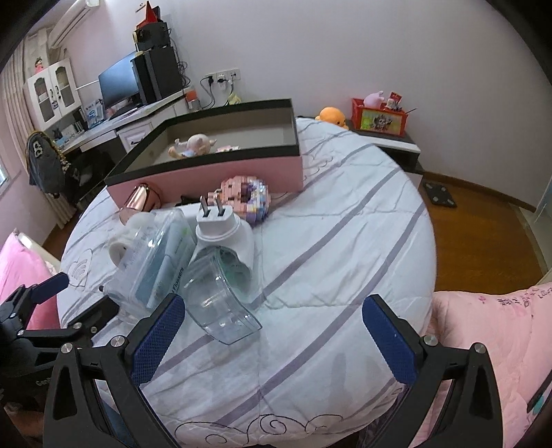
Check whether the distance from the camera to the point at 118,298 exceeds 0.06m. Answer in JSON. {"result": true}
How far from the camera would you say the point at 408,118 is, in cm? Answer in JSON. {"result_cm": 108.4}
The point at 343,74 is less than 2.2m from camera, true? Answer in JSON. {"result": true}
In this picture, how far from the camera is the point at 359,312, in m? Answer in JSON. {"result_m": 0.143}
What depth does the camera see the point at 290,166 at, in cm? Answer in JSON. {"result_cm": 22.1}
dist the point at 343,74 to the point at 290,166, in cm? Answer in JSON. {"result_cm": 128.8}
